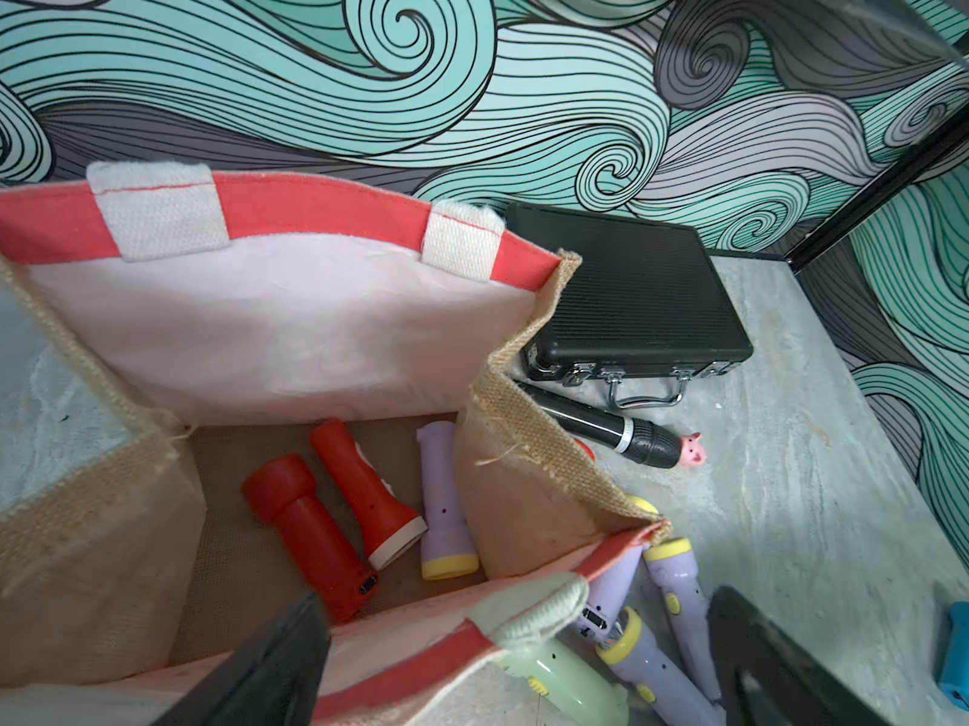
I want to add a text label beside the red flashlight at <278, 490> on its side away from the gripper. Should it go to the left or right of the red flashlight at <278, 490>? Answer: Left
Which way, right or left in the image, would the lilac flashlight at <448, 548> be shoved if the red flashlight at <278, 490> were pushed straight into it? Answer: Right
